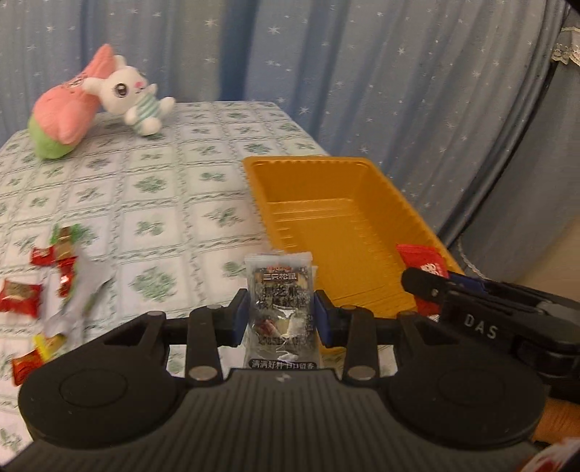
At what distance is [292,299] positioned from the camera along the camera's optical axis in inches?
5.26

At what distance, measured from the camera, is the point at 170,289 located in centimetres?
26.2

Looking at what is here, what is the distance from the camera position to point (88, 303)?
21.8 centimetres

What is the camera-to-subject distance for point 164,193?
36.0 centimetres

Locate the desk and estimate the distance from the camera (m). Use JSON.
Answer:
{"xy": [189, 196], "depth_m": 0.364}

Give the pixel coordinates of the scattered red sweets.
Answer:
[22,298]

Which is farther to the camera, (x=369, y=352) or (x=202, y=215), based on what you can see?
(x=202, y=215)

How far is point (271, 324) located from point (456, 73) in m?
1.068

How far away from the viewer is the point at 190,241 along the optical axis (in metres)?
0.313

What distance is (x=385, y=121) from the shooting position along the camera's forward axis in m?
0.782

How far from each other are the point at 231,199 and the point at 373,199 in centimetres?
21.0

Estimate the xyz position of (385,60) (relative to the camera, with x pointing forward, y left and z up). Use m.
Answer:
(0.655, -0.308, 0.509)

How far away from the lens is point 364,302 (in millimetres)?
300

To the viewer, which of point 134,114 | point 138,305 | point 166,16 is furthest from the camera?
point 166,16

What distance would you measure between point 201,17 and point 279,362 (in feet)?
2.326

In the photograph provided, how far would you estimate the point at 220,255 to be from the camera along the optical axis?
30.8cm

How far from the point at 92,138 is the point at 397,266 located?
0.611 meters

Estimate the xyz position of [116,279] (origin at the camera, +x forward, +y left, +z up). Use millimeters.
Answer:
(255, 182, -54)

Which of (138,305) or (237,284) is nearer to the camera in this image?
(138,305)

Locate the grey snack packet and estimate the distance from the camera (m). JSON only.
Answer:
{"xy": [279, 309], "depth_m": 0.132}

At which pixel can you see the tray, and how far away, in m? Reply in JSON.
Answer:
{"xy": [326, 218], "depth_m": 0.391}
